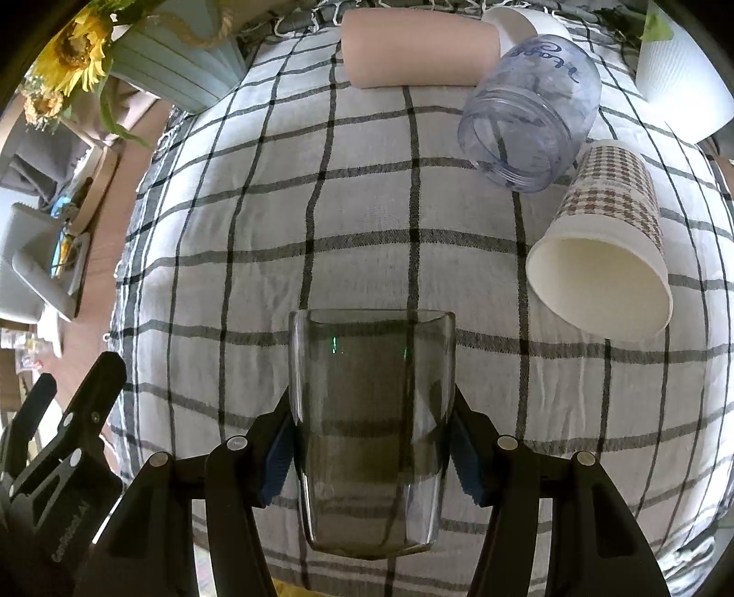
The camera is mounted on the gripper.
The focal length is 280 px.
**Question:** how far away is the checked tablecloth seen at (x=358, y=192) from the camera in this shot
I need it in mm.
**Answer:** approx. 160 mm

**Question:** Which one is deeper in the image, the point at (x=429, y=233) or the bluish plastic jar seen at (x=532, y=120)?
**Answer:** the point at (x=429, y=233)

**Question:** Let me know the depth of the point at (x=526, y=189). I need it in mm.
**Answer:** approx. 135 mm

**Question:** Quick one: depth of the point at (x=438, y=489) (mm)?
**Answer:** approx. 83 mm

